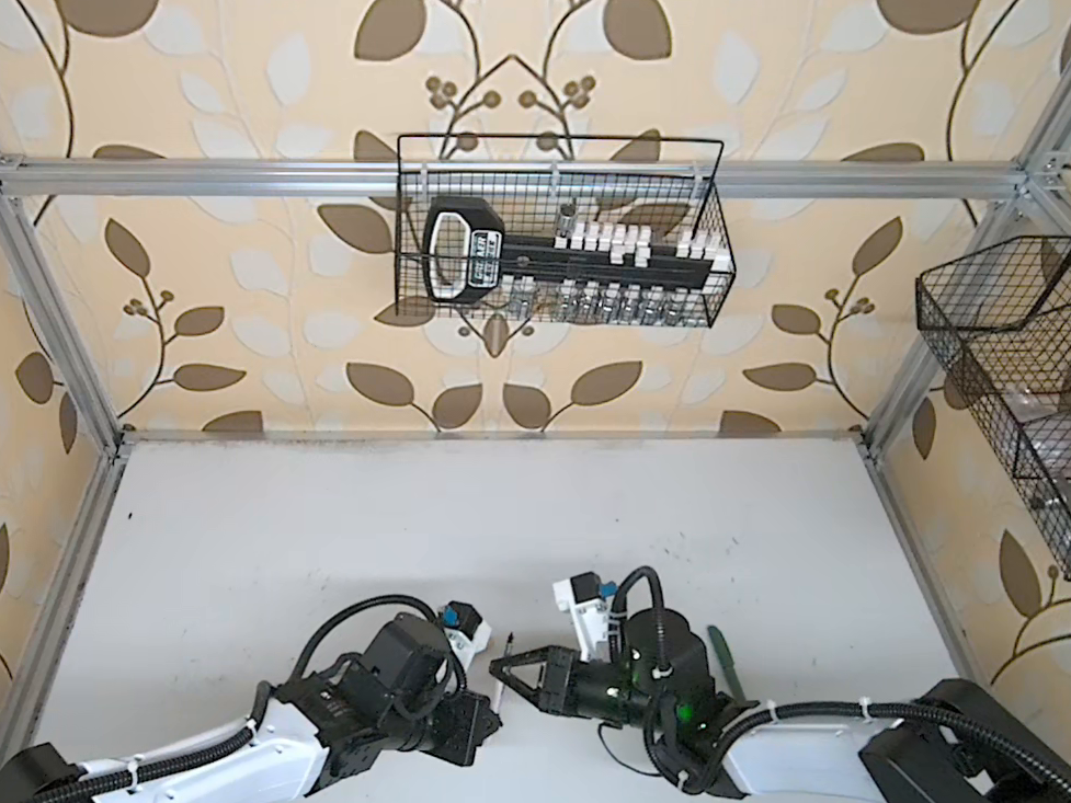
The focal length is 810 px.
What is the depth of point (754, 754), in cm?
64.5
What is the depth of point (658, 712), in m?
0.715
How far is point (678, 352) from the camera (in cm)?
113.6
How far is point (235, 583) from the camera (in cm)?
106.5
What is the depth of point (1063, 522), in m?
0.646
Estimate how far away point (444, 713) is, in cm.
74.3
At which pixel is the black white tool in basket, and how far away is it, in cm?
(467, 251), 84.7 cm
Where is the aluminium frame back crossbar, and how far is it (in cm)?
(1, 174), 92.3 cm
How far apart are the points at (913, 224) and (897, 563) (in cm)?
43.3
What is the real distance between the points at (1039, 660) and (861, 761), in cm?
61.7
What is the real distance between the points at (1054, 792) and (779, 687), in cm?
52.3
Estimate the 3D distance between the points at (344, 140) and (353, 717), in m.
0.649
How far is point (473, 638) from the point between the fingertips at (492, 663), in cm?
9.2
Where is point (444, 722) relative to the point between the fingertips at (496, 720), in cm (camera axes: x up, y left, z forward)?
2.4, 5.4, -10.4
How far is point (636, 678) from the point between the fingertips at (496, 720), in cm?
18.2
